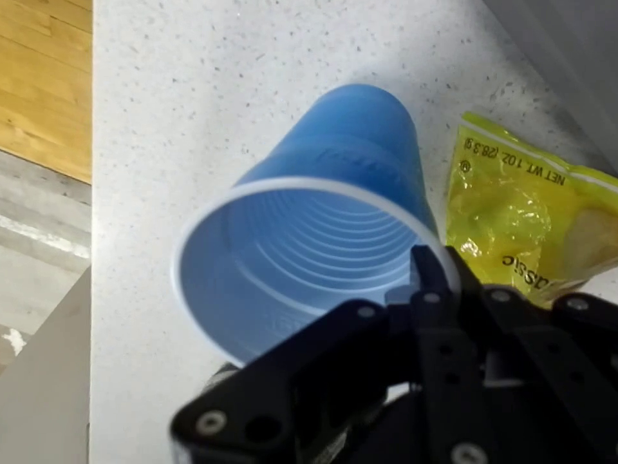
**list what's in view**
cup, snack bag, countertop, gripper, wood floor

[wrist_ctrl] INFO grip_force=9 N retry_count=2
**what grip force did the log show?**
The log shows a grip force of 9 N.

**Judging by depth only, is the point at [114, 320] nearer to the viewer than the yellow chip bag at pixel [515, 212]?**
no

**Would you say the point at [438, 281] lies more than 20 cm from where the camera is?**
no

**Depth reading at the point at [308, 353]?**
10 cm

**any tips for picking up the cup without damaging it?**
Grip it lightly, since the thin plastic wall can buckle if squeezed hard.

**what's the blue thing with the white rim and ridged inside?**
a plastic cup

